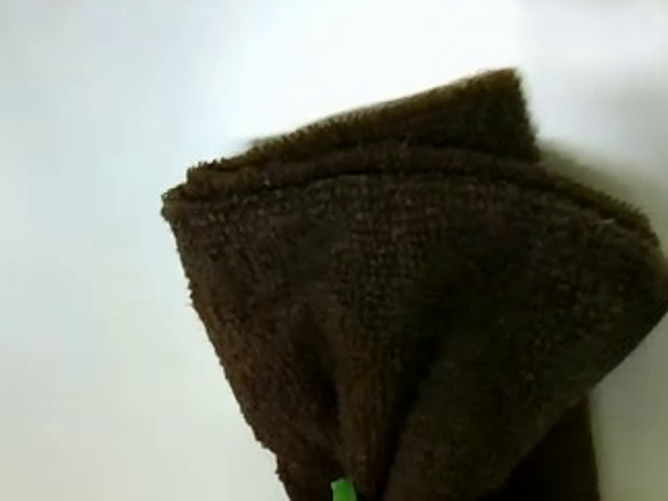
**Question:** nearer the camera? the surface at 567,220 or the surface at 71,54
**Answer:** surface at 567,220

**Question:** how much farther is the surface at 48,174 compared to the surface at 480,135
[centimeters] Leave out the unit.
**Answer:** 3.0

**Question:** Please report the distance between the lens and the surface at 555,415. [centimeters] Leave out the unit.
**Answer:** 12.4

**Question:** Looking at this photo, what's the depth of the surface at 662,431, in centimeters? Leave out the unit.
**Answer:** 14.2

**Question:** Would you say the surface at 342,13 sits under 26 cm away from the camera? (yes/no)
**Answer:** yes

